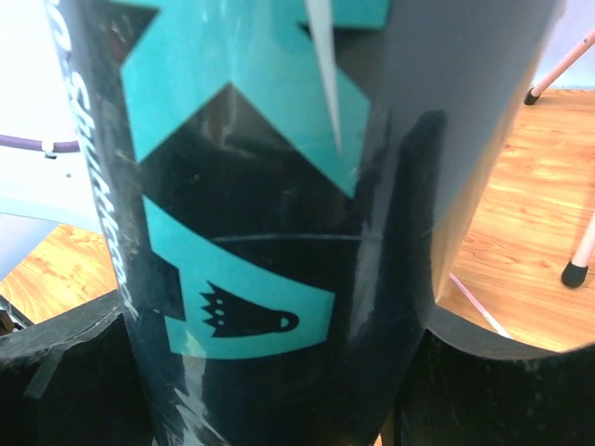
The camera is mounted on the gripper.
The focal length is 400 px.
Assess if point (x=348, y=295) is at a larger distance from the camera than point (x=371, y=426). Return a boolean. false
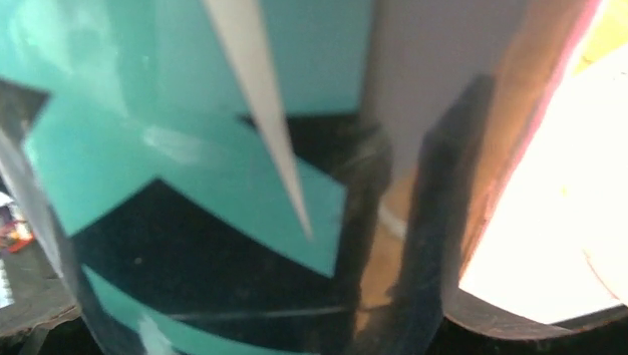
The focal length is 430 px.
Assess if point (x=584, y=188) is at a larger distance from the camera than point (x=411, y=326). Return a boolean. true
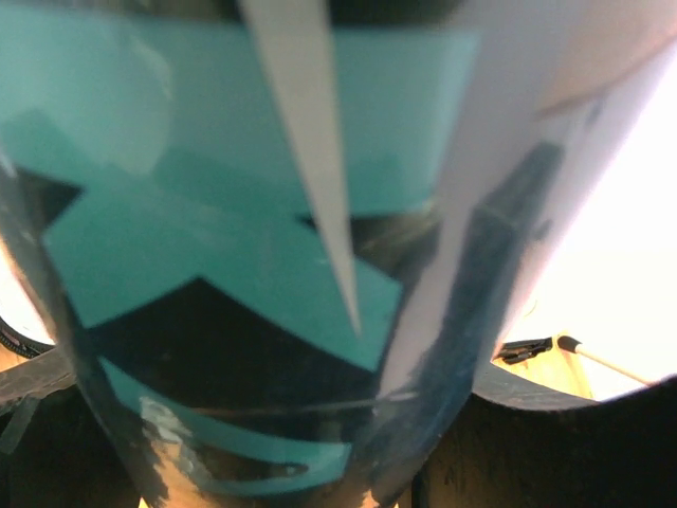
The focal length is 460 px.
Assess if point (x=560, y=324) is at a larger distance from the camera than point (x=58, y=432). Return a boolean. true
